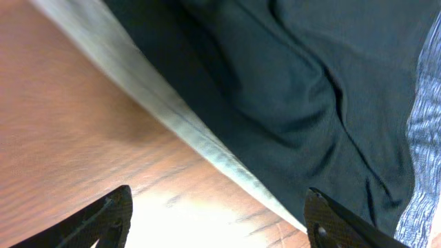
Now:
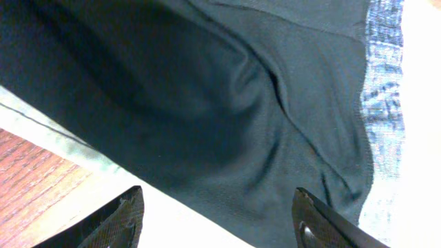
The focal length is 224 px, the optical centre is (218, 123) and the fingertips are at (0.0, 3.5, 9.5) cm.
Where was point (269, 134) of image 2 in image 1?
[328, 138]
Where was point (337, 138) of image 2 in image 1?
[384, 152]
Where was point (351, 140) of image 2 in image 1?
[396, 155]
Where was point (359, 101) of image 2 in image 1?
[406, 124]
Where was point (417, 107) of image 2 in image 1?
out of view
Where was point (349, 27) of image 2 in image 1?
[403, 63]
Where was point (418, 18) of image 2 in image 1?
out of view
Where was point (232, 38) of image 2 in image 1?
[312, 59]
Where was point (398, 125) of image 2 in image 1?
[439, 151]
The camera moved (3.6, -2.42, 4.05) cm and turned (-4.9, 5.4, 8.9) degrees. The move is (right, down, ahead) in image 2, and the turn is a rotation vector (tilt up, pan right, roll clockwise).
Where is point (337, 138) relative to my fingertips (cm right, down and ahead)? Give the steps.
In image 1: (384, 152)
Lens distortion: small
With the camera's turn undone = (384, 152) rotated by (4.9, -5.4, -8.9) degrees = (354, 109)
Disparity in y = 109 - 138 = -29 px
Pixels from centre = 109 - 123 = -14 px
Depth = (focal length × move down - pixels from centre × move ahead) / disparity = (224 × (-2.42) - (-14) × 4.05) / (-29) = (-542.08 - (-56.7)) / (-29) = -485.38 / (-29) = 16.7 cm
Right of the camera ≈ 9.0 cm
Down from the camera ≈ 1.2 cm
Offset = (right, down, depth) - fingertips = (9.0, 1.2, 16.7) - (0.0, 3.5, 9.5) = (9.0, -2.3, 7.2) cm
If I closed now, would that point be between the fingertips? no
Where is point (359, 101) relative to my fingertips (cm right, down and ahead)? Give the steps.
In image 1: (406, 124)
Lens distortion: small
With the camera's turn undone = (406, 124) rotated by (4.9, -5.4, -8.9) degrees = (371, 80)
Disparity in y = 80 - 101 = -21 px
Pixels from centre = 80 - 123 = -43 px
Depth = (focal length × move down - pixels from centre × move ahead) / disparity = (224 × (-2.42) - (-43) × 4.05) / (-21) = (-542.08 - (-174.15)) / (-21) = -367.93 / (-21) = 17.5 cm
Right of the camera = (x - centre x) × depth / focal length = (359 - 218) × 17.5 / 224 = 11.0 cm
Down from the camera = (y - centre y) × depth / focal length = (101 - 123) × 17.5 / 224 = -1.7 cm
Offset = (right, down, depth) - fingertips = (11.0, -1.7, 17.5) - (0.0, 3.5, 9.5) = (11.0, -5.2, 8.0) cm
If I closed now, would that point be between the fingertips? no
